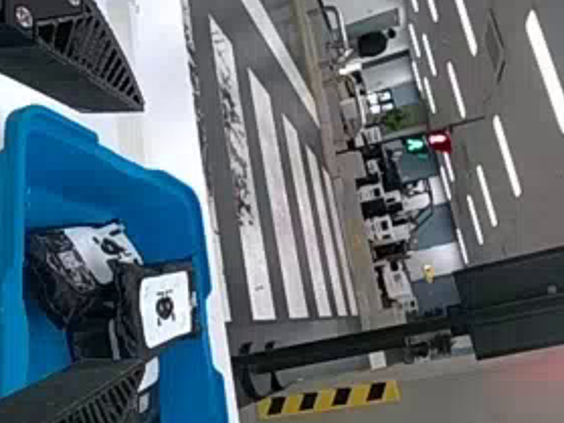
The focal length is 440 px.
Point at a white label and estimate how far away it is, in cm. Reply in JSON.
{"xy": [164, 290], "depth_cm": 37.1}
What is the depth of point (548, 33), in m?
4.09
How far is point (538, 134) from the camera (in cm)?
498.2
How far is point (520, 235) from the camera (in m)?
6.69
